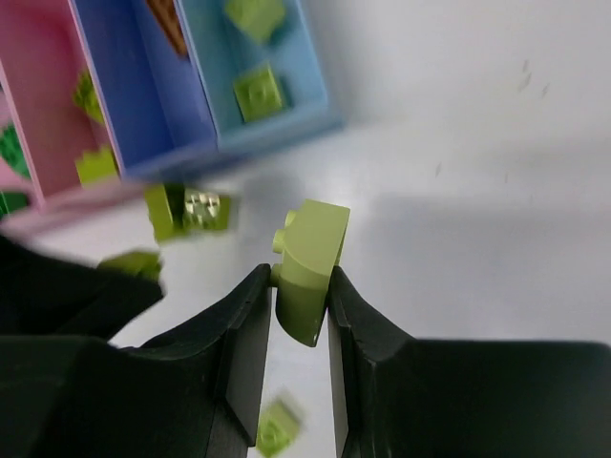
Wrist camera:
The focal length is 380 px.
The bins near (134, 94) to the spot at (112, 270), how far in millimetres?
160 mm
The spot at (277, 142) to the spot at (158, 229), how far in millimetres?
117 mm
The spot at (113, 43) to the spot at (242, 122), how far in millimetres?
113 mm
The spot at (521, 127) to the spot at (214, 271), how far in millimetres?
262 mm
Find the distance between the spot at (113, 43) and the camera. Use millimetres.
275 mm
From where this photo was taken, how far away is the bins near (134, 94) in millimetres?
283 mm
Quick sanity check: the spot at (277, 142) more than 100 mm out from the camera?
Yes
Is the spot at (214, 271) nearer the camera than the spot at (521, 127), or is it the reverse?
The spot at (521, 127)
